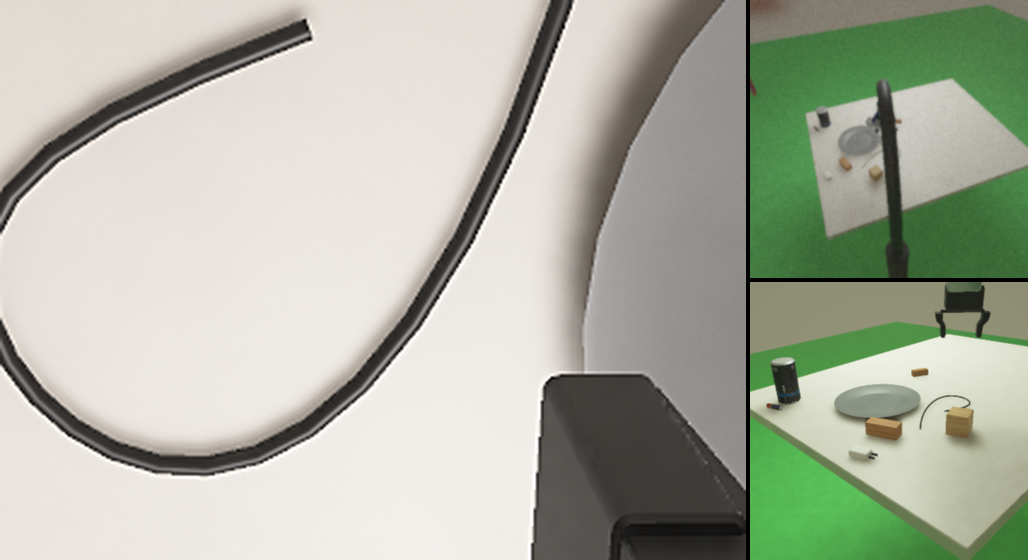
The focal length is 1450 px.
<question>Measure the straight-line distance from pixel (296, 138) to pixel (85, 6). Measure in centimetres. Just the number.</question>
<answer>5.4</answer>
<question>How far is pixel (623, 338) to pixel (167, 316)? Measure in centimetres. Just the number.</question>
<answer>10.2</answer>
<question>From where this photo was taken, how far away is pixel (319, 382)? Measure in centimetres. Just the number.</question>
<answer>34.2</answer>
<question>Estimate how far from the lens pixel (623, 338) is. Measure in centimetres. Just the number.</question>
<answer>33.1</answer>
